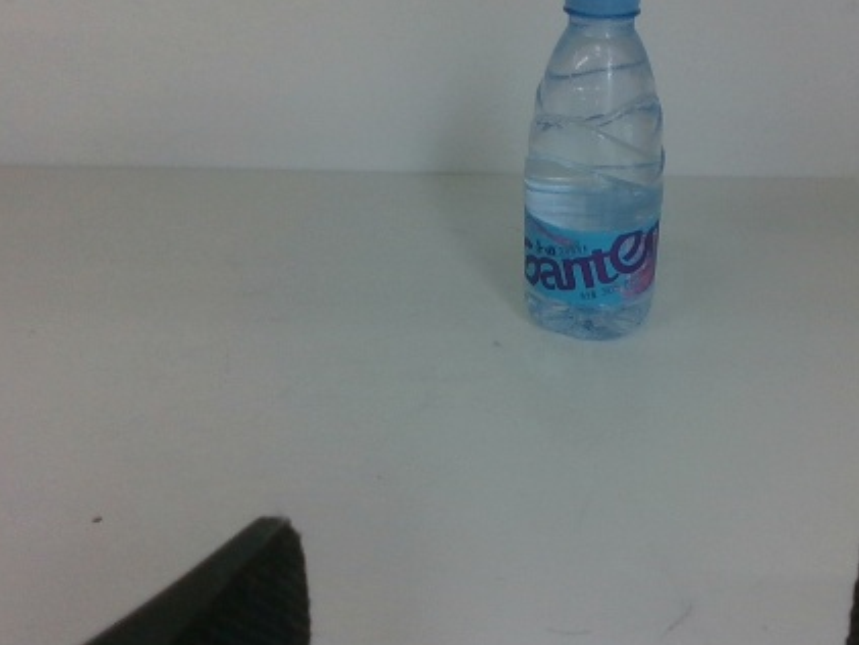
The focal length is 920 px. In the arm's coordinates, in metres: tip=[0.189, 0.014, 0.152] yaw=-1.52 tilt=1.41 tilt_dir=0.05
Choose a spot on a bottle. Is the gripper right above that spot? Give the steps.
Bottle: at (592, 172)
Going straight down, the gripper lands: below the picture
Offset right in the picture ≈ 0.017 m
Offset up in the picture ≈ 0.307 m
Picture right, in the arm's axes = (cos(yaw), sin(yaw)) = (cos(-1.52), sin(-1.52)) = (0.051, -0.999)
Picture up, in the arm's axes = (-sin(yaw), cos(yaw)) = (0.999, 0.051)
Move = offset right × picture right + offset up × picture up = 0.017 × (0.051, -0.999) + 0.307 × (0.999, 0.051) = (0.308, -0.001) m
Goal = tip + move = (0.189, 0.014) + (0.308, -0.001) = (0.497, 0.013) m
Distance to move = √(0.308² + (-0.001)²) = 0.308 m
Lined up (within 0.02 m)? 0.308 ≥ 0.02, so no
